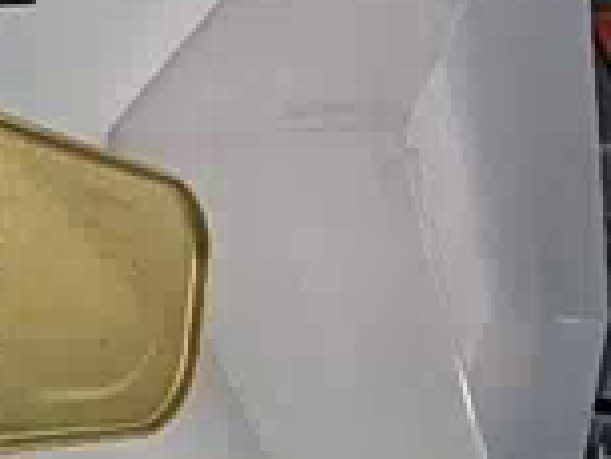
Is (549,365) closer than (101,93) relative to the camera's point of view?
No

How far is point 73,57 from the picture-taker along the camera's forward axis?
23.9 cm

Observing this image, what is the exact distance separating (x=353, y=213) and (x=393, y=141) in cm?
2.8

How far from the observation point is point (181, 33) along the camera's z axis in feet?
0.920

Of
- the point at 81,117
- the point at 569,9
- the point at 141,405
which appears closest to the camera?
the point at 141,405

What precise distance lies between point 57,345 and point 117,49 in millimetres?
113

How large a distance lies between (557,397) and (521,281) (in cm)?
8.6

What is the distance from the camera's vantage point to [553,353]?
1.798 feet

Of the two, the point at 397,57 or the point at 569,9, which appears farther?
the point at 569,9

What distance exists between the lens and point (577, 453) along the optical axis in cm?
48.7

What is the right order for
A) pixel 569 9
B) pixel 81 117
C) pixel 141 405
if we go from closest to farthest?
pixel 141 405 → pixel 81 117 → pixel 569 9

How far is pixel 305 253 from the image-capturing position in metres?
0.251

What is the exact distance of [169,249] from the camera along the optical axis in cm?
19.8

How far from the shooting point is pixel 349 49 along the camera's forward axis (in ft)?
0.788

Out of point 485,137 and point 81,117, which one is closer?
point 81,117

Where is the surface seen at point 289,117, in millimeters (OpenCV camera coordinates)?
(-3, -28, 225)

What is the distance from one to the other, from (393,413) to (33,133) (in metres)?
0.168

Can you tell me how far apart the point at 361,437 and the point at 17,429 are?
16.7 centimetres

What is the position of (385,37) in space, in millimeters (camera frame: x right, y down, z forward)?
(23, -52, 239)

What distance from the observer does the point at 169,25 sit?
0.275 meters

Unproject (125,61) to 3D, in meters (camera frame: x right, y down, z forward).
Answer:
(-0.049, -0.047, 0.257)

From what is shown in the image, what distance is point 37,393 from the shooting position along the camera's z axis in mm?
163

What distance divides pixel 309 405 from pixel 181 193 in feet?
0.420
